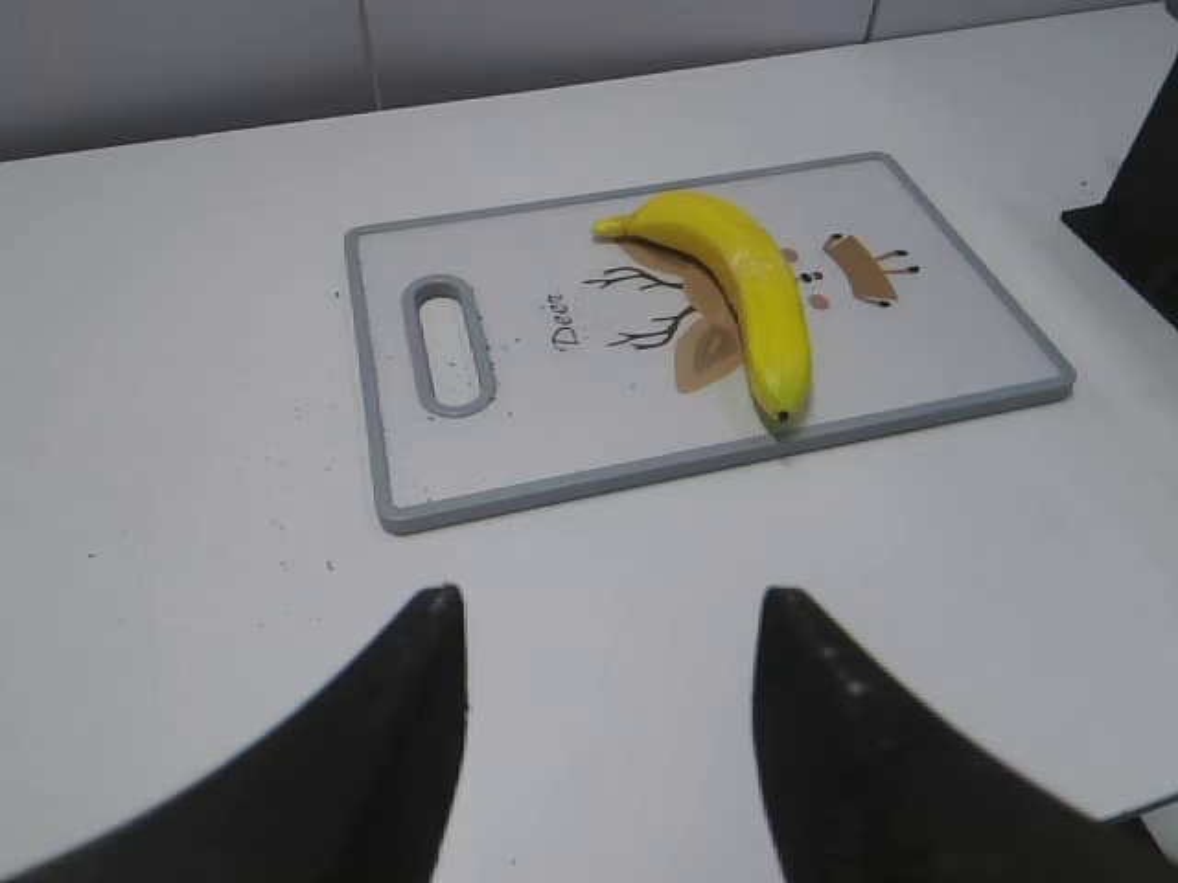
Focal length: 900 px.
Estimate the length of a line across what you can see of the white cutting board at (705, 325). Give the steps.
Physical span ~ 35.1 cm
Endpoints: (364, 383), (992, 278)
Span in the image = sqrt((992 - 364)**2 + (383 - 278)**2) = 637 px
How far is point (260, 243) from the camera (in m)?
0.535
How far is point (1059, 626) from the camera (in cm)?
38.0
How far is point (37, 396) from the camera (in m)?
0.453
